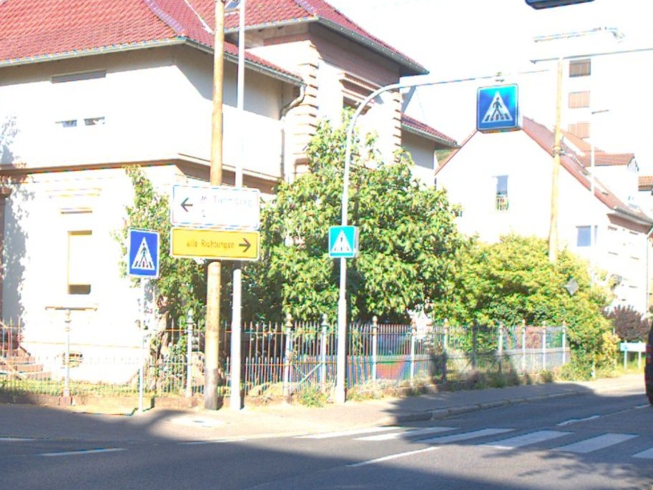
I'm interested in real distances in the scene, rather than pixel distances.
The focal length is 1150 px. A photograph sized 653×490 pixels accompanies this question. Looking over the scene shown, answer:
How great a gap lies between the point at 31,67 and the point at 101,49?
1.99 meters

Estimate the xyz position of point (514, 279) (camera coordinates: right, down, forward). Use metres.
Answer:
(6.15, 1.09, 38.69)

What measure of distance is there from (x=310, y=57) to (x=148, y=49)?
5612mm

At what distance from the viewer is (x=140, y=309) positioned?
2542cm

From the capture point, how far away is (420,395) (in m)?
26.7

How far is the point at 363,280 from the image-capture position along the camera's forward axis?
25698 millimetres

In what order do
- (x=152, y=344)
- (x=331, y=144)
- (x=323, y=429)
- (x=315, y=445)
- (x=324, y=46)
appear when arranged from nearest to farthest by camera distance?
(x=315, y=445) → (x=323, y=429) → (x=152, y=344) → (x=331, y=144) → (x=324, y=46)

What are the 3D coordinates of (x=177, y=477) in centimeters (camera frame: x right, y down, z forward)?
(-154, 230, 1186)

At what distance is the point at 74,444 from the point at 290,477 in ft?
17.6

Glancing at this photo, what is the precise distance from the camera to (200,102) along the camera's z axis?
1032 inches

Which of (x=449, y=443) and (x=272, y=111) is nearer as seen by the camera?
(x=449, y=443)

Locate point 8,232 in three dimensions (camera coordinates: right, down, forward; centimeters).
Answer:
(-767, -30, 2741)

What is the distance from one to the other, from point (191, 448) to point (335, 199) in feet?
37.6

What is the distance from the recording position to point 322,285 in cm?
2500

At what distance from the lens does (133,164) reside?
25515mm

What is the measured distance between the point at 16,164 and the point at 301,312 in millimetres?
8371

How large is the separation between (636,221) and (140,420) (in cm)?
5014

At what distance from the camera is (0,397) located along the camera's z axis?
66.1ft

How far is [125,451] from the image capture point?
584 inches

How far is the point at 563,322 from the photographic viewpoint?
38.2 metres

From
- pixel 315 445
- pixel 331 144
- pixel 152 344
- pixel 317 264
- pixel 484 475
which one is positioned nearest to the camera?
pixel 484 475

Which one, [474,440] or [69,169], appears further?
[69,169]

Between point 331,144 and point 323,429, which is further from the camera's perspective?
point 331,144
